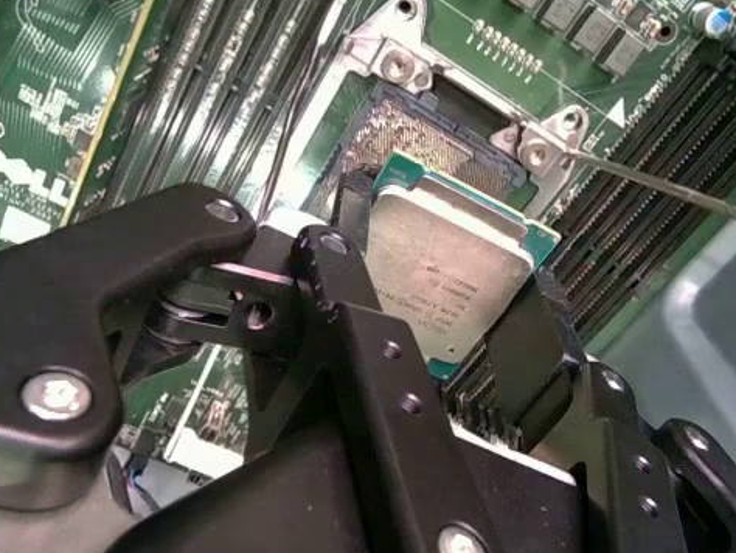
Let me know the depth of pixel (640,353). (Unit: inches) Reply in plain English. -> From the lens, pixel (640,353) is about 7.8 inches away.
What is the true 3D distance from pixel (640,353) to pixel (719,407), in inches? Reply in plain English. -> The straight-line distance between pixel (640,353) and pixel (719,407) is 1.5 inches.
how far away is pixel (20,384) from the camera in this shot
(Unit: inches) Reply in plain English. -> The distance from the camera to pixel (20,384) is 2.4 inches.
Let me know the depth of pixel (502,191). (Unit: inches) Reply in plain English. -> Relative to the camera, pixel (502,191) sits at a depth of 7.1 inches.
